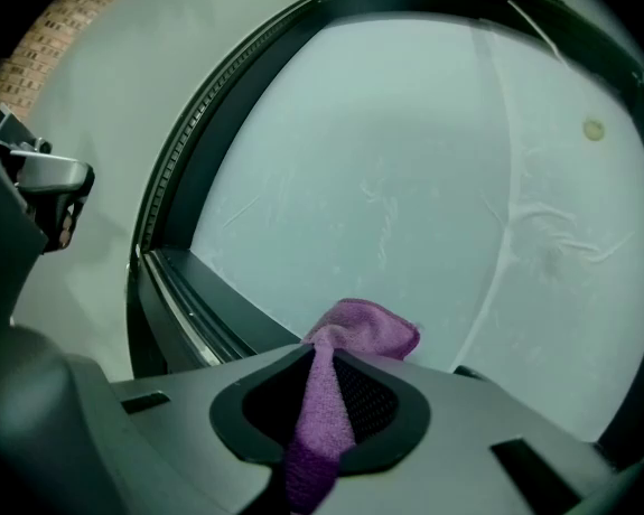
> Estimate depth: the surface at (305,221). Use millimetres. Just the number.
170
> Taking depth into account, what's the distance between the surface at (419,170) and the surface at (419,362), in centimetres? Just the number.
16.7
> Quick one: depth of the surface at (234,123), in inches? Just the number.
9.4
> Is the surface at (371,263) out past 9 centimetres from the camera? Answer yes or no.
yes
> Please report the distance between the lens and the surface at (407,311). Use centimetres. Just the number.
12.4
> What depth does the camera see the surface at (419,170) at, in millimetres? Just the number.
129
